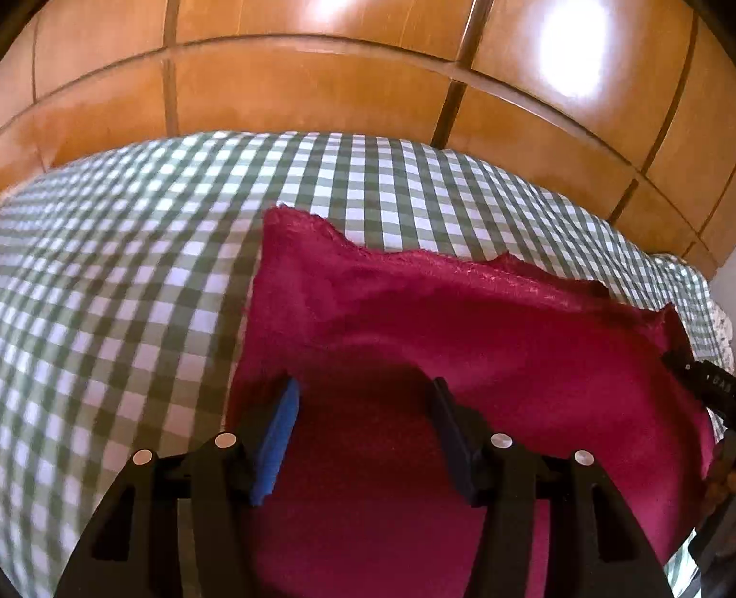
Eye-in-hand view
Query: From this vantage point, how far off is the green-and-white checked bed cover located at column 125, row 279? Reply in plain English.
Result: Roughly 15.5 cm.
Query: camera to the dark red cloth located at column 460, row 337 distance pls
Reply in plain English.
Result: It's roughly 14.4 cm from the lens.
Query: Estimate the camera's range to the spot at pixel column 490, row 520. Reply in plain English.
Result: About 4.7 cm from the camera.
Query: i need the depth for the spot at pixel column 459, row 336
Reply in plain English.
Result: The camera is 14.4 cm from the spot at pixel column 459, row 336.
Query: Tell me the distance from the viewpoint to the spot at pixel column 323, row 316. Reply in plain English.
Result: I'd estimate 14.5 cm.
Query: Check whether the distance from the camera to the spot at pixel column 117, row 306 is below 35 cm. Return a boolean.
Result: true
